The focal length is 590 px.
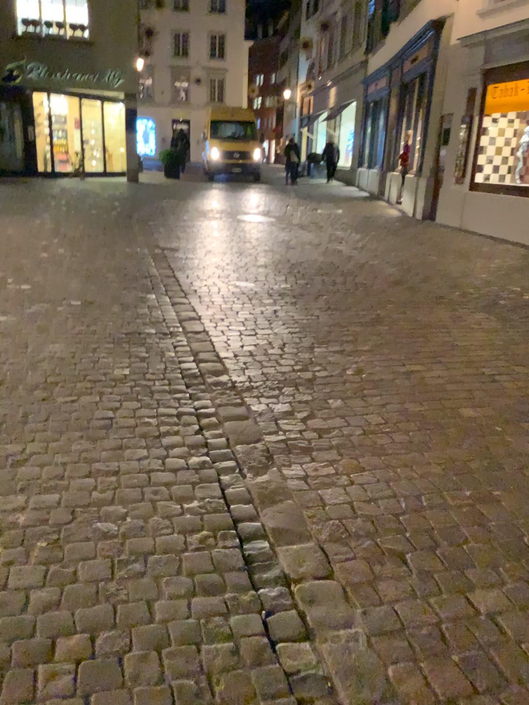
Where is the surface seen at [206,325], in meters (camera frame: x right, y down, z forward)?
(-0.41, -0.14, 4.21)

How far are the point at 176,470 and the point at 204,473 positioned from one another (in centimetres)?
11

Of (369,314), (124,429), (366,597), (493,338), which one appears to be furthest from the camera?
(369,314)

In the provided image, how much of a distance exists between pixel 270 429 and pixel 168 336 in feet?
4.66

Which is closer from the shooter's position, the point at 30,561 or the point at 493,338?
the point at 30,561

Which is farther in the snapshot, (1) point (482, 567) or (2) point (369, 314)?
(2) point (369, 314)

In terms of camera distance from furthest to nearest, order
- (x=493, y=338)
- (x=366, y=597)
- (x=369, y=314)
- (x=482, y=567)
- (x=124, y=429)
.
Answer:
1. (x=369, y=314)
2. (x=493, y=338)
3. (x=124, y=429)
4. (x=482, y=567)
5. (x=366, y=597)

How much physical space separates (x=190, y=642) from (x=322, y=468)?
1.03 m

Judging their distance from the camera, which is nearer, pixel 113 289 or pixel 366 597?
pixel 366 597

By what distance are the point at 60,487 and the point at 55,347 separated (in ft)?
5.18

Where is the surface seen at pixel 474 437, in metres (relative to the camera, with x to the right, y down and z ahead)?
(0.99, 0.44, 2.77)

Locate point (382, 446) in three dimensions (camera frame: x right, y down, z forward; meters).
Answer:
(0.54, 0.46, 2.66)

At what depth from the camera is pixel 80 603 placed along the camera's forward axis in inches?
64.8

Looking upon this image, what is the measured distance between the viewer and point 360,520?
212cm

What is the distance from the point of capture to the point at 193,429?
107 inches

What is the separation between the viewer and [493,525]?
2.12 metres

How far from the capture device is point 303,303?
192 inches

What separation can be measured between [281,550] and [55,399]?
4.89 ft

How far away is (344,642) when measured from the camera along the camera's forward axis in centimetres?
160

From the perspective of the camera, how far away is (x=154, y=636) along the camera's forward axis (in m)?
1.57

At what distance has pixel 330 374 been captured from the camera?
3.45 meters

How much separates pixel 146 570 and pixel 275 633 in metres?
0.45

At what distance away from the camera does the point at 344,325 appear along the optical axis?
438 cm
